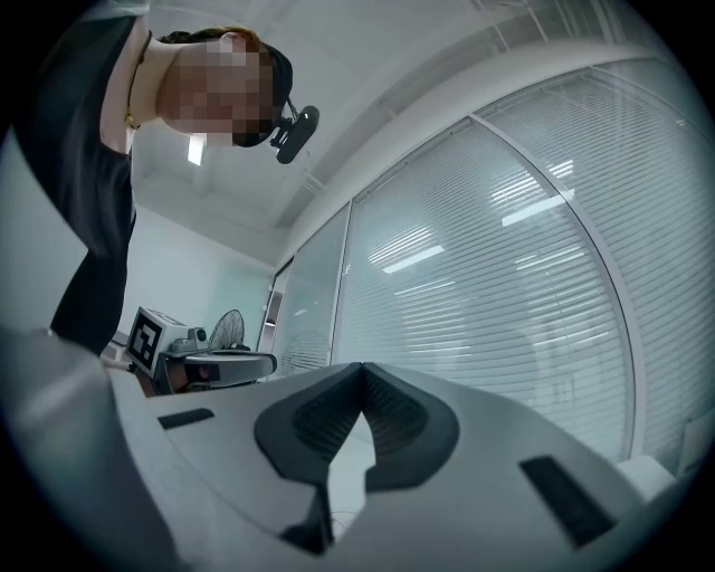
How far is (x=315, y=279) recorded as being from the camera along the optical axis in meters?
1.28

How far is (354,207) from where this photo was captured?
4.248 ft

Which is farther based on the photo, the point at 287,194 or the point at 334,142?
the point at 287,194

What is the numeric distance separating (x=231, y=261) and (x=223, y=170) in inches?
57.33

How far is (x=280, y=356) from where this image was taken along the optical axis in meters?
1.29

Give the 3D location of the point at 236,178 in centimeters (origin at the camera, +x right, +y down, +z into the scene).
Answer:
(-194.4, -163.6, 204.1)

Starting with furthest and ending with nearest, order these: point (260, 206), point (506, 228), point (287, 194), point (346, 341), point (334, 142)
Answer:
point (260, 206) > point (287, 194) > point (334, 142) > point (346, 341) > point (506, 228)

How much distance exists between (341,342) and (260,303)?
2.04 m

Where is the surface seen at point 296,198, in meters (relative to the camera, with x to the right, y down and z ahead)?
(-1.046, -1.384, 2.510)

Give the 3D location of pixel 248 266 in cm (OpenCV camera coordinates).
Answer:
(-175.8, -25.0, 236.7)

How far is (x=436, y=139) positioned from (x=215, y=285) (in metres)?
2.95

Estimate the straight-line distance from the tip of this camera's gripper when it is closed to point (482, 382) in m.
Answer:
0.47

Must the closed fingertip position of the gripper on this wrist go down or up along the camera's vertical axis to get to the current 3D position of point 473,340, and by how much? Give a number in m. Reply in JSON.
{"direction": "down", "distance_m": 0.114}

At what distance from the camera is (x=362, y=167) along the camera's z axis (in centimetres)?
145.2

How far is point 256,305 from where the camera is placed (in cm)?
226.3

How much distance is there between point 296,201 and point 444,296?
282.1cm

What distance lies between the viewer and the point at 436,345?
49.6cm

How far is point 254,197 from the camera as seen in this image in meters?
2.40

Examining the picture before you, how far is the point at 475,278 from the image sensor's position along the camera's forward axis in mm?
474

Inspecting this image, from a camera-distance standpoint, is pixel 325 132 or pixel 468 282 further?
pixel 325 132

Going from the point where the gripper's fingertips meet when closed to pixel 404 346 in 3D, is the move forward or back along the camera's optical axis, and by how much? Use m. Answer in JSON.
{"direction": "forward", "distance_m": 0.469}

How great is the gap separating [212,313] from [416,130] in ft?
9.98

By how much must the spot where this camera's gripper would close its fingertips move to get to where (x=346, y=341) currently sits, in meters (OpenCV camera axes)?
(-0.058, 0.238, 0.695)

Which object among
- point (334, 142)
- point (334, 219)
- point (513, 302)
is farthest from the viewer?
point (334, 142)

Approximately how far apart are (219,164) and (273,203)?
1.08 meters

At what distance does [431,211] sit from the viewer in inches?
27.61

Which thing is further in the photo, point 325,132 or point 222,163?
point 222,163
